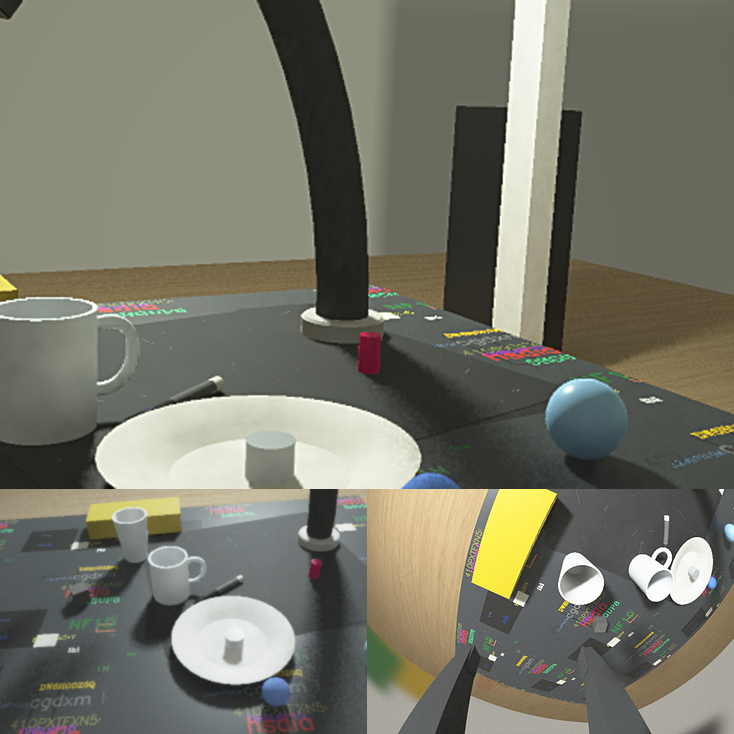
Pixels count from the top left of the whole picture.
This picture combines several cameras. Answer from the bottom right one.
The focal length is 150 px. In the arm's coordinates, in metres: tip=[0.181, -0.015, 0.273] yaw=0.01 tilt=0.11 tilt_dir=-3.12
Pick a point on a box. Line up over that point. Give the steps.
Box: pixel (511, 534)
Spot straight below the gripper: (547, 559)
Offset right in the image ≈ -0.061 m
Offset up in the image ≈ 0.062 m
Image right, in the arm's axes = (cos(yaw), sin(yaw)) = (cos(0.01), sin(0.01)) = (1.000, 0.010)
Image up, in the arm's axes = (-sin(yaw), cos(yaw)) = (-0.010, 1.000)
Move = offset right × image right + offset up × image up = -0.061 × (1.000, 0.010) + 0.062 × (-0.010, 1.000) = (-0.062, 0.061) m
Goal = tip + move = (0.181, -0.015) + (-0.062, 0.061) = (0.119, 0.046) m
Length of the move = √((-0.062)² + 0.061²) = 0.087 m
Lined up before the move (within 0.02 m)? 0.087 ≥ 0.02, so no
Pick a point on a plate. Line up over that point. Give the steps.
Plate: pixel (681, 567)
Spot straight below the gripper: (547, 559)
Offset right in the image ≈ 0.364 m
Offset up in the image ≈ 0.029 m (as if seen from straight overhead; perspective puts the point's pixel below the landing spot)
Image right, in the arm's axes = (cos(yaw), sin(yaw)) = (cos(0.01), sin(0.01)) = (1.000, 0.010)
Image up, in the arm's axes = (-sin(yaw), cos(yaw)) = (-0.010, 1.000)
Move = offset right × image right + offset up × image up = 0.364 × (1.000, 0.010) + 0.029 × (-0.010, 1.000) = (0.364, 0.033) m
Goal = tip + move = (0.181, -0.015) + (0.364, 0.033) = (0.545, 0.018) m
Length of the move = √(0.364² + 0.033²) = 0.365 m
Lined up before the move (within 0.02 m)? 0.365 ≥ 0.02, so no
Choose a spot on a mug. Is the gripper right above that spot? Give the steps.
Mug: pixel (646, 569)
Spot straight below the gripper: (547, 559)
Offset right in the image ≈ 0.198 m
Offset up in the image ≈ 0.020 m (as if seen from straight overhead; perspective puts the point's pixel below the landing spot)
Image right, in the arm's axes = (cos(yaw), sin(yaw)) = (cos(0.01), sin(0.01)) = (1.000, 0.010)
Image up, in the arm's axes = (-sin(yaw), cos(yaw)) = (-0.010, 1.000)
Move = offset right × image right + offset up × image up = 0.198 × (1.000, 0.010) + 0.020 × (-0.010, 1.000) = (0.198, 0.022) m
Goal = tip + move = (0.181, -0.015) + (0.198, 0.022) = (0.379, 0.007) m
Length of the move = √(0.198² + 0.022²) = 0.199 m
Lined up (within 0.02 m)? 0.199 ≥ 0.02, so no
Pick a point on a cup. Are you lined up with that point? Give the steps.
Cup: pixel (579, 580)
Spot straight below the gripper: (547, 559)
Offset right in the image ≈ 0.070 m
Offset up in the image ≈ -0.032 m
Image right, in the arm's axes = (cos(yaw), sin(yaw)) = (cos(0.01), sin(0.01)) = (1.000, 0.010)
Image up, in the arm's axes = (-sin(yaw), cos(yaw)) = (-0.010, 1.000)
Move = offset right × image right + offset up × image up = 0.070 × (1.000, 0.010) + (-0.032) × (-0.010, 1.000) = (0.070, -0.031) m
Goal = tip + move = (0.181, -0.015) + (0.070, -0.031) = (0.251, -0.046) m
Length of the move = √(0.070² + (-0.031)²) = 0.077 m
Lined up (within 0.02 m)? 0.077 ≥ 0.02, so no
